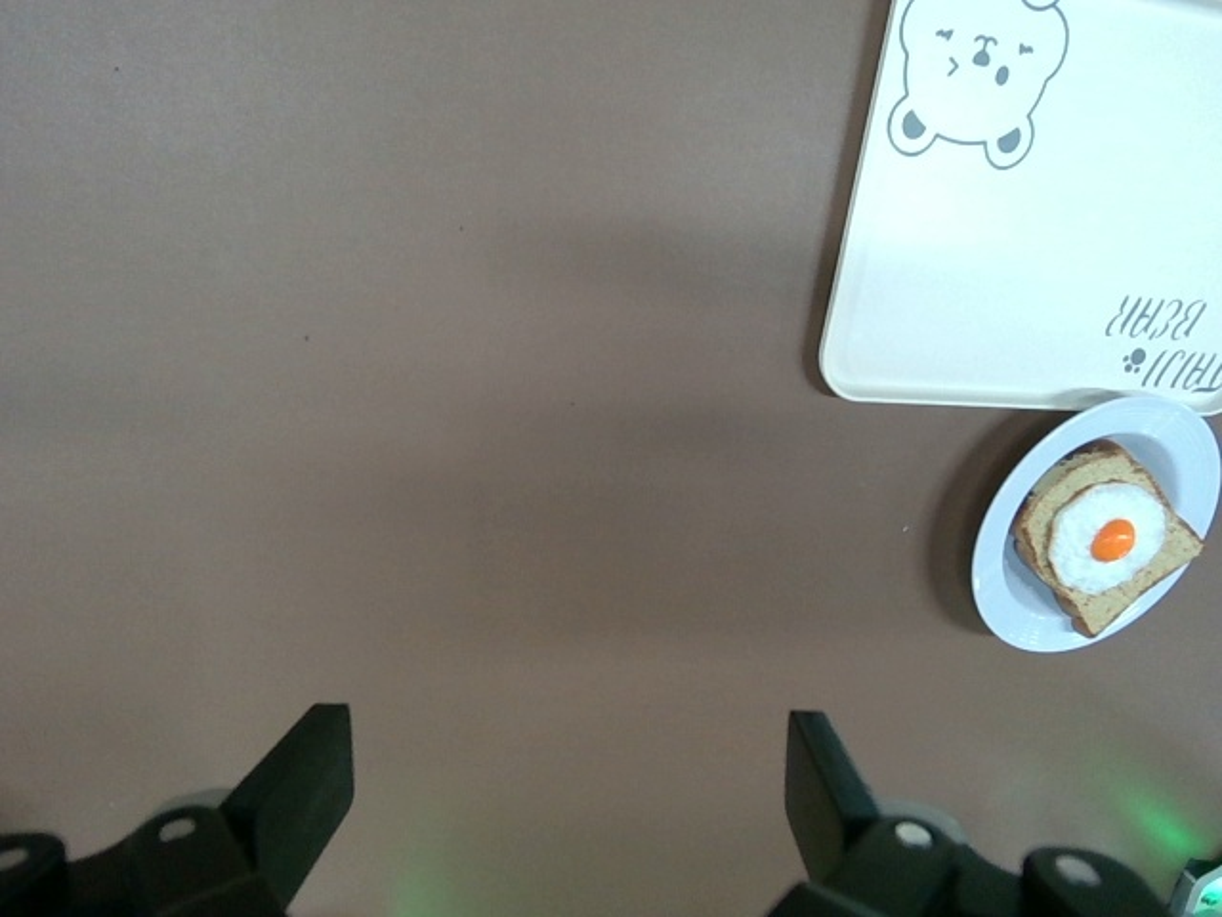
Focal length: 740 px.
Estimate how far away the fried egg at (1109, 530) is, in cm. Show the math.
Actual size ≈ 9.0 cm
Endpoints: (1061, 580), (1148, 492)
Size in the image = √((1148 − 1061)² + (580 − 492)²) = 124 px
Depth = focal length × actual size / size in the image = 740 × 9.0 / 124 = 53.7 cm
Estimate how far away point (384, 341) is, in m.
0.421
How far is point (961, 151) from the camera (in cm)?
45.4
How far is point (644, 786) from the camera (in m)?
0.596
